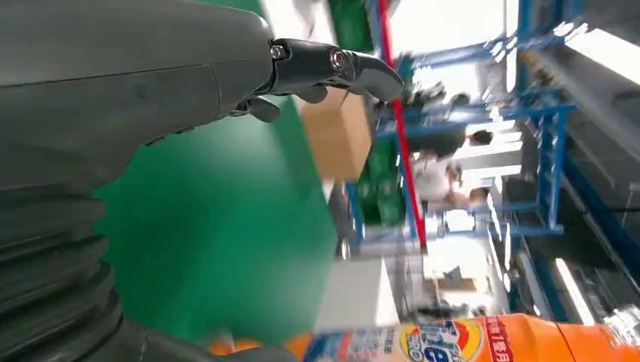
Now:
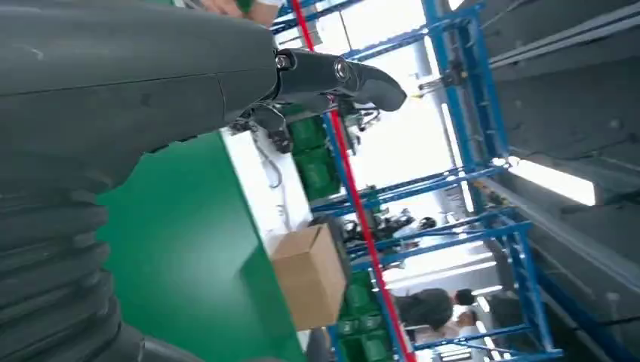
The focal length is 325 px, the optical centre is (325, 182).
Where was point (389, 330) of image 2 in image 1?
[405, 196]
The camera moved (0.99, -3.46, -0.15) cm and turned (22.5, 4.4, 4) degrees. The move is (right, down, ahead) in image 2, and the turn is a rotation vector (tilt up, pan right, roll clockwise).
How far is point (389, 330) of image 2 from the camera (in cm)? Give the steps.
Same point in image 1: (405, 196)
Lens distortion: small
Without the rotation = (405, 196) rotated by (-22.5, -4.4, -4) degrees = (391, 326)
Disparity in y = 326 − 330 = -4 px, too small to triangulate
Depth by eye ≈ 273.2 cm
